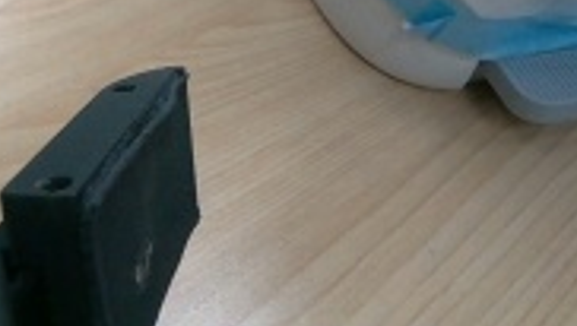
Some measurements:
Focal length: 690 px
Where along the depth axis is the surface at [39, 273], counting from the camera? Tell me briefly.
0.078 m.
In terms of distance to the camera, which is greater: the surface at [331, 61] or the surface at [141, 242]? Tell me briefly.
The surface at [331, 61], by depth.
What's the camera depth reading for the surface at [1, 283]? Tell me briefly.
About 0.071 m.
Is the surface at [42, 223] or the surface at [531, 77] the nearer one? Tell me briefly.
The surface at [42, 223], by the look of it.
